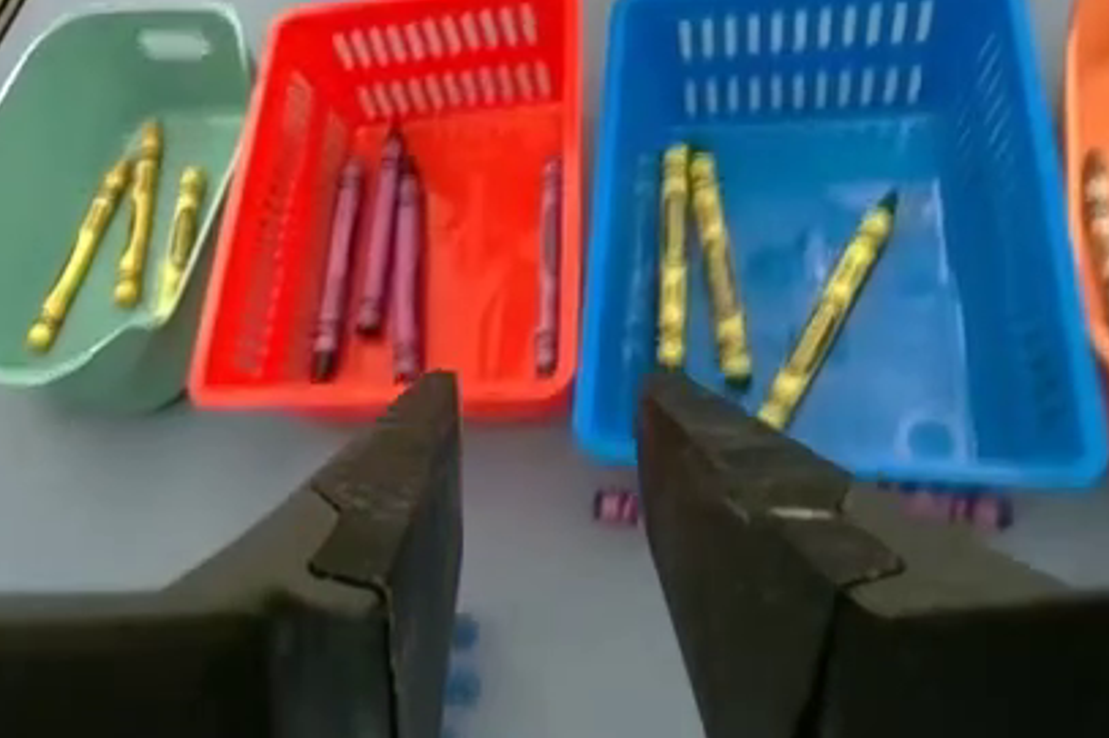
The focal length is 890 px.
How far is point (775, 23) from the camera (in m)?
0.274
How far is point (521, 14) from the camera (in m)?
0.306
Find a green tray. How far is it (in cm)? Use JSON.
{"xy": [58, 219], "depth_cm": 36.4}
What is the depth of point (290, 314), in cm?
30.0
